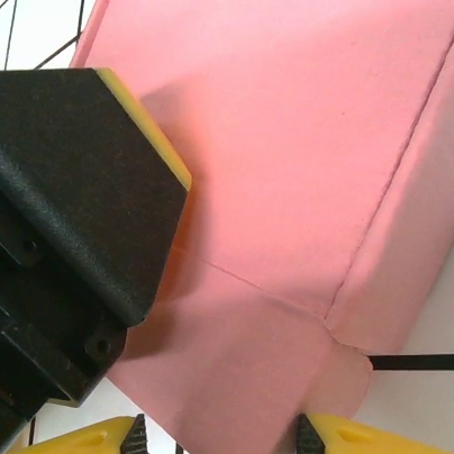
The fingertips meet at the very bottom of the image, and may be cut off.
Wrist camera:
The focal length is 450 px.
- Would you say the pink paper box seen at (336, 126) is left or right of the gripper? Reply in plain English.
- Pretty sure it's right.
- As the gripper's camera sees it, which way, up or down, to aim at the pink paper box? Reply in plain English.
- Camera frame says up.
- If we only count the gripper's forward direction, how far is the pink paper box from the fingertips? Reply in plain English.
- 3.2cm ahead.
